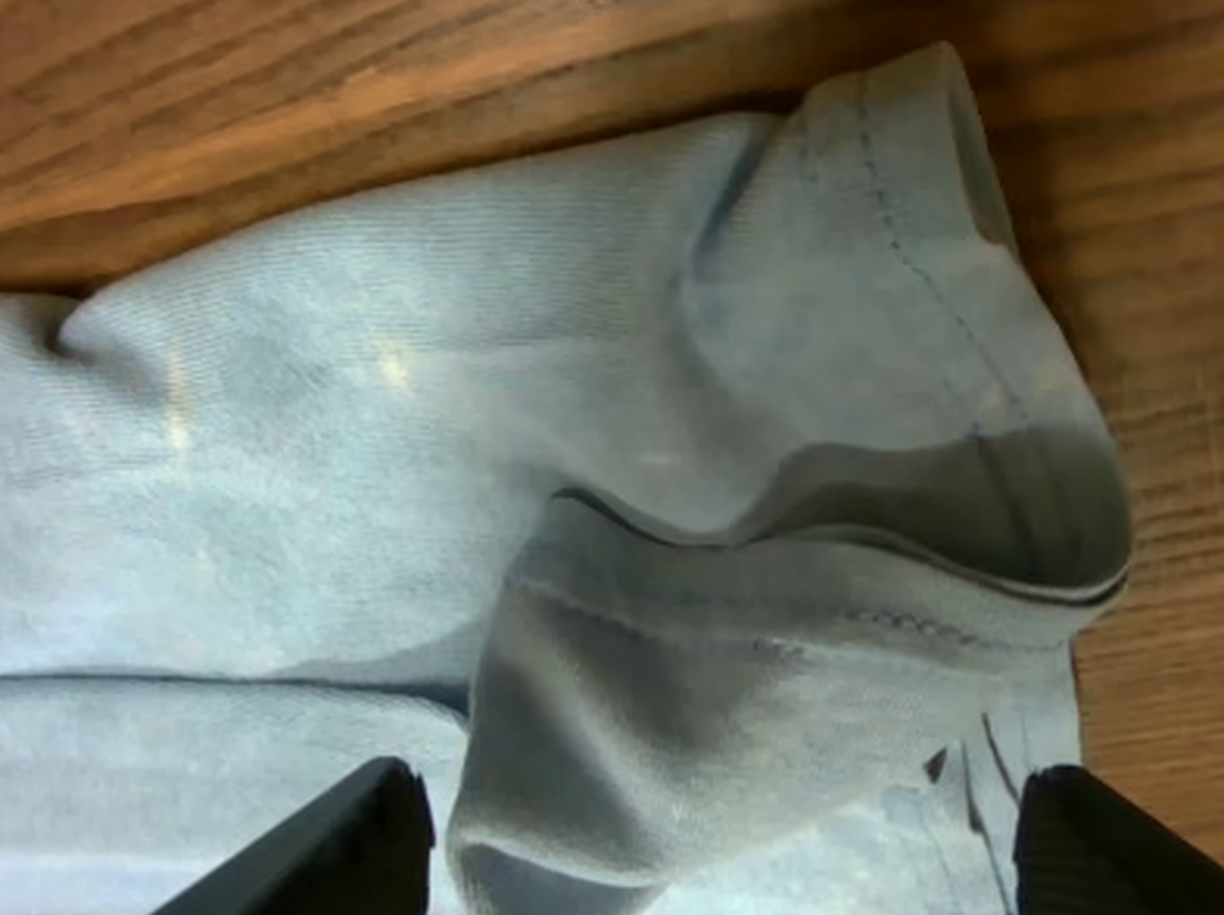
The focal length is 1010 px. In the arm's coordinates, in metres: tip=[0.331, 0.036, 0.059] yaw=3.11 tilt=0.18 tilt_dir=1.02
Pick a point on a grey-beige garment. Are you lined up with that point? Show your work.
Grey-beige garment: at (559, 480)
Spot straight below the gripper: (758, 471)
Gap right in the picture ~ -0.031 m
Gap up in the picture ~ -0.008 m
Picture right, in the arm's axes = (cos(yaw), sin(yaw)) = (cos(3.11), sin(3.11)) = (-1.000, 0.032)
Picture up, in the arm's axes = (-sin(yaw), cos(yaw)) = (-0.032, -1.000)
Move = gap right * picture right + gap up * picture up = -0.031 * (-1.000, 0.032) + (-0.008) * (-0.032, -1.000) = (0.031, 0.007) m
New position = tip + move = (0.331, 0.036) + (0.031, 0.007) = (0.362, 0.043) m
Length of the move = sqrt(0.031**2 + 0.007**2) = 0.032 m
Lined up (within 0.02 m)? 0.032 >= 0.02, so no
